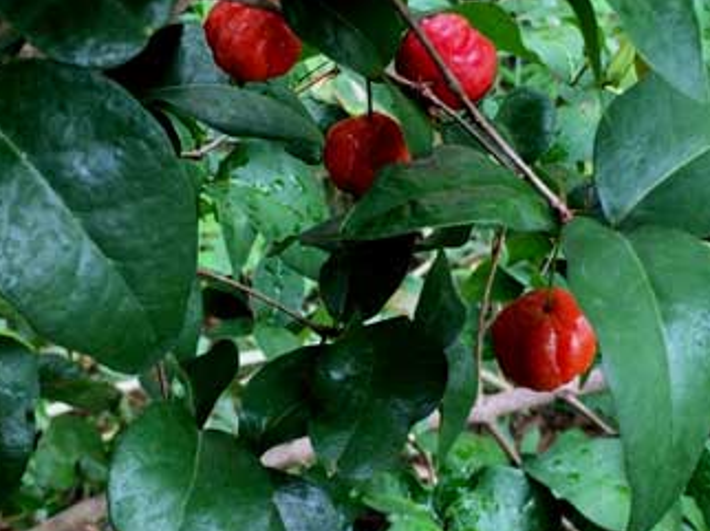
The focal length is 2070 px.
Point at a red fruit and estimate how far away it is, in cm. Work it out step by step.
Pixel: (543, 340)
Edges: (492, 349), (592, 331)
Size in pixels = √((592 - 492)² + (349 - 331)²) = 102 px
Real size ≈ 2.3 cm
Depth = focal length · real size / size in pixels = 2070 · 2.3 / 102 = 46.7 cm
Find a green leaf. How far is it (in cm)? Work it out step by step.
Pixel: (660, 347)
Edges: (647, 232), (660, 518)
Size in pixels = √((660 - 647)² + (518 - 232)²) = 286 px
Real size ≈ 5.1 cm
Depth = focal length · real size / size in pixels = 2070 · 5.1 / 286 = 36.9 cm
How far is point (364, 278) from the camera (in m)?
0.471
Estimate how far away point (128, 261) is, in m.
0.369
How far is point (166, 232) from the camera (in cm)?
37.3
